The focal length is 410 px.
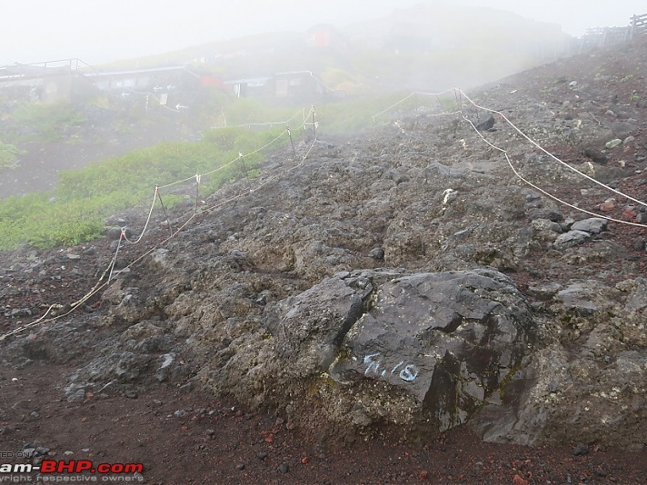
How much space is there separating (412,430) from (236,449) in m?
1.83

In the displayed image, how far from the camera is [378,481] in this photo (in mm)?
3738

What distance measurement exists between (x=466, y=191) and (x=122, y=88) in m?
41.1

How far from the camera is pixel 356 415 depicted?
13.9 feet

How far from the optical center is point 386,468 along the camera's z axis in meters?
3.86

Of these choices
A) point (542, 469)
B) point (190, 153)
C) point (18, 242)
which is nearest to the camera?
point (542, 469)

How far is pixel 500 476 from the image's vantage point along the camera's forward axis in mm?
3570

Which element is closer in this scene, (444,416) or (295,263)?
(444,416)

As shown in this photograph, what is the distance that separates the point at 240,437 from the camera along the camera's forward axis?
451 centimetres

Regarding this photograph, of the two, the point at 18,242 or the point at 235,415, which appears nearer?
the point at 235,415

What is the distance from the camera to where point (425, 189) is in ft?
28.0

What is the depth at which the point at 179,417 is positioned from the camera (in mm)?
4844

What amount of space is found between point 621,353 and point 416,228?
3649mm

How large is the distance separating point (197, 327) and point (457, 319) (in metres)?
3.86

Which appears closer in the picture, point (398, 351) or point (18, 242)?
point (398, 351)

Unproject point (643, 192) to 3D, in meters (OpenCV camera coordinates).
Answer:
(5.40, -0.85, 6.79)

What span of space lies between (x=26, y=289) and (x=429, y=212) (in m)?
7.82

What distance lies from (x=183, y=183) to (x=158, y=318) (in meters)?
10.0

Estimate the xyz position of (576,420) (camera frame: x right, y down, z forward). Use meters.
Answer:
(2.36, 1.66, 3.78)

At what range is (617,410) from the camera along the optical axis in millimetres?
3737

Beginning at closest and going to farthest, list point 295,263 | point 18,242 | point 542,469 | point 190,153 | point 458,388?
point 542,469, point 458,388, point 295,263, point 18,242, point 190,153

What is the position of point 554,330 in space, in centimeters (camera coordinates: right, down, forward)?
(257, 97, 452)

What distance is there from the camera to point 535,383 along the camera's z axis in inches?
161
